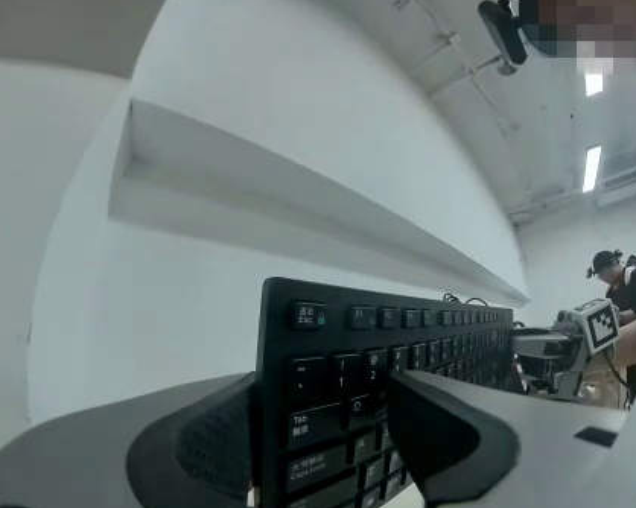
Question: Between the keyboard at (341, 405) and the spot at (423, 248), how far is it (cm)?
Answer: 94.5 cm

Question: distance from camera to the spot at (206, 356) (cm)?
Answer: 39.8 cm

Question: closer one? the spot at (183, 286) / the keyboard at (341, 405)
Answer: the keyboard at (341, 405)

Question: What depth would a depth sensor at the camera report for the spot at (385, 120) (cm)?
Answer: 83.5 cm

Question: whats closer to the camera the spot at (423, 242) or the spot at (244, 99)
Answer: the spot at (244, 99)

